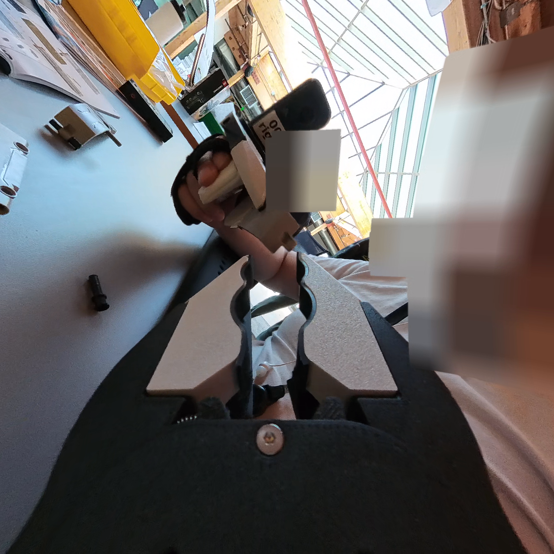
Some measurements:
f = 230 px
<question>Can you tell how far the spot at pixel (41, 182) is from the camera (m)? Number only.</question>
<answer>0.154</answer>
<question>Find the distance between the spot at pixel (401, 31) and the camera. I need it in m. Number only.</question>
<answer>4.595</answer>
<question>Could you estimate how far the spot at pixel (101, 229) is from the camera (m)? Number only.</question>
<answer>0.179</answer>
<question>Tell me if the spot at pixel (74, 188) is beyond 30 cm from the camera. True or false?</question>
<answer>False.</answer>
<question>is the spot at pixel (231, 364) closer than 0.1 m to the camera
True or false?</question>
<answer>True.</answer>
